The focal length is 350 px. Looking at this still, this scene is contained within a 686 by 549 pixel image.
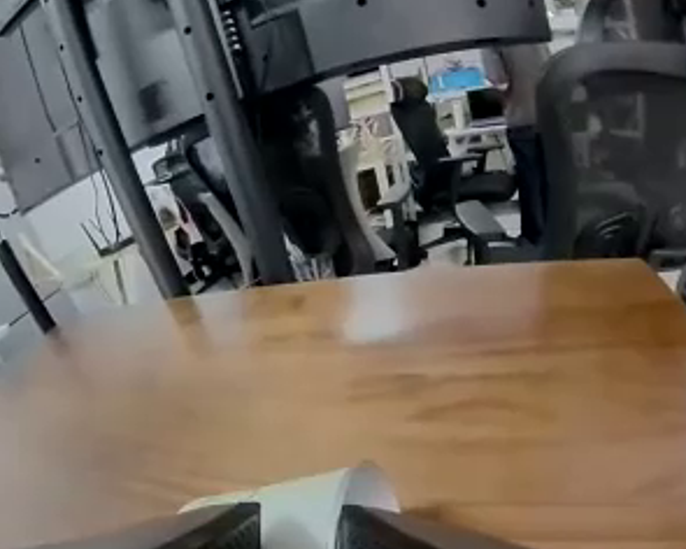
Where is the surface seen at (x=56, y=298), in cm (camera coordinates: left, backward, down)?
(139.6, -140.4, 6.6)

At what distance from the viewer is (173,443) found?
0.229 metres

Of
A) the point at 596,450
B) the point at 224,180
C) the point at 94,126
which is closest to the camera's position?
the point at 596,450

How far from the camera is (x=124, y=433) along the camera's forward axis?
0.816ft

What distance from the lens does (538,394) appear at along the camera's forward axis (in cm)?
20.5

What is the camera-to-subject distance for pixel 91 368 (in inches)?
14.89

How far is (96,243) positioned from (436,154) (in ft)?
6.771

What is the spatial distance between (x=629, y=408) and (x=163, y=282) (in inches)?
23.93

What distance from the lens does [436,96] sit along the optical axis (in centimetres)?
269.4

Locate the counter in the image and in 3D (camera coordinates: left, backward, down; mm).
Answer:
(494, 391), at (-102, -216, 75)

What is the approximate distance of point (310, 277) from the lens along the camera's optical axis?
24.89 inches

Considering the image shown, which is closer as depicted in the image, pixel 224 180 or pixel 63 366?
pixel 63 366

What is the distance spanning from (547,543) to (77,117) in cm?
89.0

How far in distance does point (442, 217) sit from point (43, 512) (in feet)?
7.776

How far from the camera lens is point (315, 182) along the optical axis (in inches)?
39.05

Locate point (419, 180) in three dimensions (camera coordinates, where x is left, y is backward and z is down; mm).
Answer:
(-465, -2147, -576)

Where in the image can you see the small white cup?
[308,517]

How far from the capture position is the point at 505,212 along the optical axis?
2.141 metres

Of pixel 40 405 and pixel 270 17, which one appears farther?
pixel 270 17
